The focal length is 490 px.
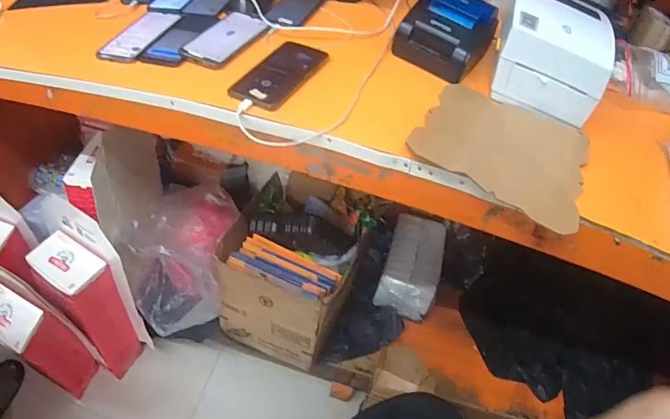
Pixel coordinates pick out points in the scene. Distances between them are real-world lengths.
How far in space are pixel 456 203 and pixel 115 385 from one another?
1048 millimetres

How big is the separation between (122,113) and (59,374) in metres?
0.809

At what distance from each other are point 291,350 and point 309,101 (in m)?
0.618

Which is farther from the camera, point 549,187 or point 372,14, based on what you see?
point 372,14

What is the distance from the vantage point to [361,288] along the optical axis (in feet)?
4.270

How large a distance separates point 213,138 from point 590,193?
550mm

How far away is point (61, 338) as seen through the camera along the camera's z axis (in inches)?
44.20

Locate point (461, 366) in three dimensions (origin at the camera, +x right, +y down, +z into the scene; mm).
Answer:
(339, 404, 1205)

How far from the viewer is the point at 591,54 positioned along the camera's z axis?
63.3 cm

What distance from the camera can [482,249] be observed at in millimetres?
1369

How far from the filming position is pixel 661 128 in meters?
0.834

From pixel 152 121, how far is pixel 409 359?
67.6 cm

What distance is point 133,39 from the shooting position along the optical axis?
29.32 inches

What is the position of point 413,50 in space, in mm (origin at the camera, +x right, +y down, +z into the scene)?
(130, -260, 759)

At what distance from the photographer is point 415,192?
65.1cm

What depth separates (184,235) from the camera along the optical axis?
44.08 inches

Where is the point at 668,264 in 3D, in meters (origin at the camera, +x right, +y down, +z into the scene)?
(0.485, 0.062, 0.581)

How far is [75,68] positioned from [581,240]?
2.647 ft

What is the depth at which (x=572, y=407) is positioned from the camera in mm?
1164

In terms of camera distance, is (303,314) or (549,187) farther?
(303,314)
